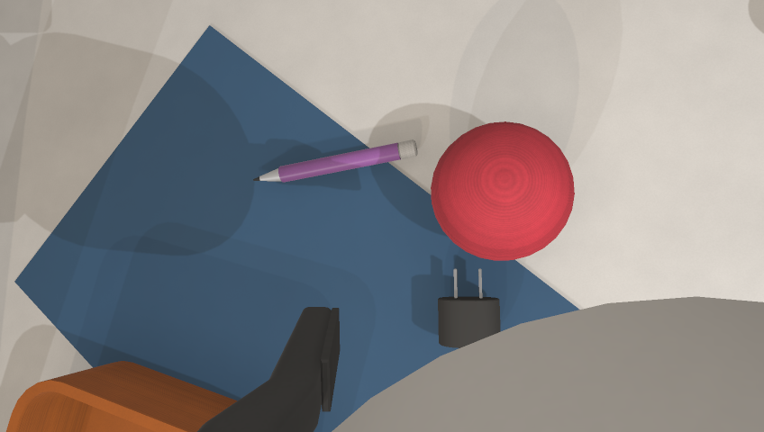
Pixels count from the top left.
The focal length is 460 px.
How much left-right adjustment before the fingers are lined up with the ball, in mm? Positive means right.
25
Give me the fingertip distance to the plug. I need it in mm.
111
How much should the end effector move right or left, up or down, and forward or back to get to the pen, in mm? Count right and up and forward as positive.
(-48, 20, 158)
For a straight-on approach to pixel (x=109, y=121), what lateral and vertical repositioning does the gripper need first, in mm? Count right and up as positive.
(-210, 40)
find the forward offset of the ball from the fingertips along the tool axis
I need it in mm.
80
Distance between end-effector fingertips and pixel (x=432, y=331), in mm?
141
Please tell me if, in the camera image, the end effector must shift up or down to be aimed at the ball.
up
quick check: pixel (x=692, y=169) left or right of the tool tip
right
